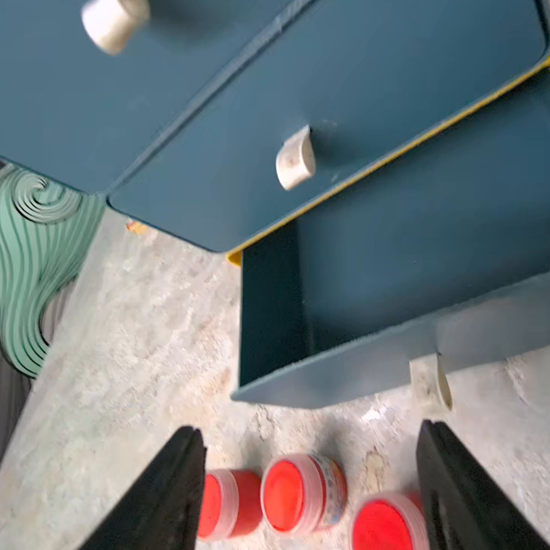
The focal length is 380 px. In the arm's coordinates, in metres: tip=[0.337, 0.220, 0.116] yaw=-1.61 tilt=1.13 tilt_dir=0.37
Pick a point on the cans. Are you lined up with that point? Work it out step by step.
Cans: at (298, 493)
Spot straight below the gripper: (465, 452)
Gap right in the picture ≈ -0.071 m
Gap up in the picture ≈ -0.018 m
Picture right, in the arm's axes = (cos(yaw), sin(yaw)) = (cos(-1.61), sin(-1.61)) = (-0.039, -0.999)
Picture up, in the arm's axes = (-sin(yaw), cos(yaw)) = (0.999, -0.039)
Move = gap right × picture right + gap up × picture up = -0.071 × (-0.039, -0.999) + (-0.018) × (0.999, -0.039) = (-0.015, 0.072) m
Goal = tip + move = (0.337, 0.220) + (-0.015, 0.072) = (0.322, 0.292) m
Distance to move = √((-0.015)² + 0.072²) = 0.074 m
Lined up (within 0.02 m)? 0.074 ≥ 0.02, so no
